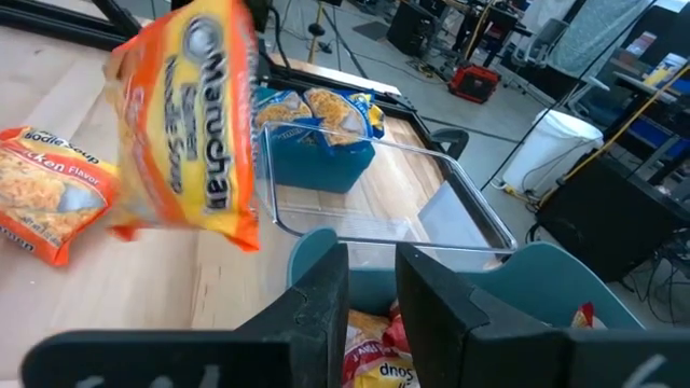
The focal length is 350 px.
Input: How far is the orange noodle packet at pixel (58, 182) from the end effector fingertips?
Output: Looks like 28.7 centimetres.
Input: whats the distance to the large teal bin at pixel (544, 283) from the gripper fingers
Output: Around 27.8 centimetres to the large teal bin at pixel (544, 283).
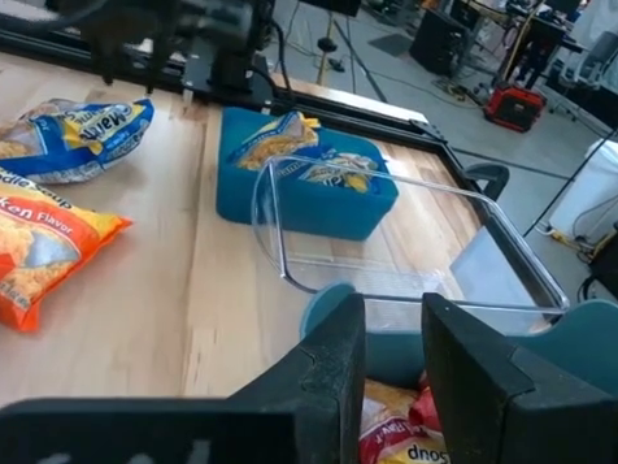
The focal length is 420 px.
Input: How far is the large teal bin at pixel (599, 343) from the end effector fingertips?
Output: Looks like 28.2 centimetres.
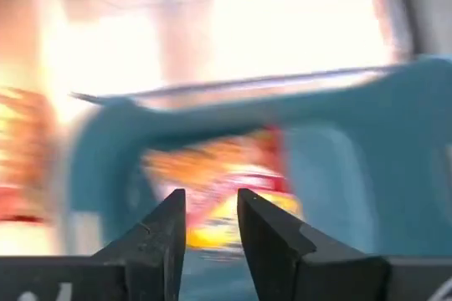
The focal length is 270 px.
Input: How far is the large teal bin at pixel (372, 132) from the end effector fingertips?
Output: Looks like 22.1 centimetres.
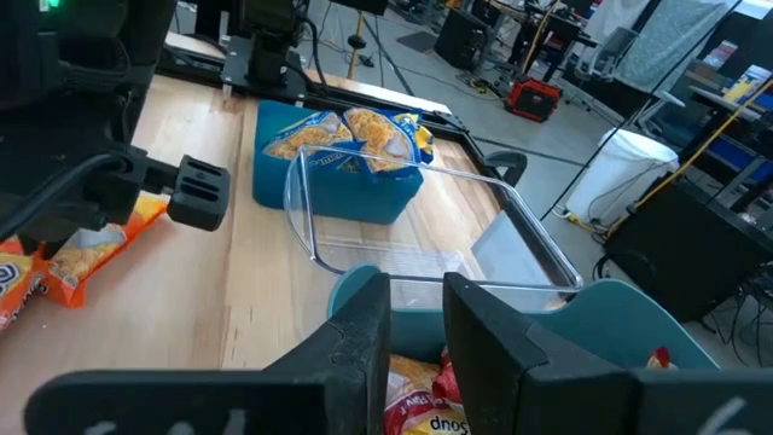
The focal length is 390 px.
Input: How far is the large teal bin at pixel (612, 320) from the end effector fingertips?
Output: Looks like 27.9 centimetres.
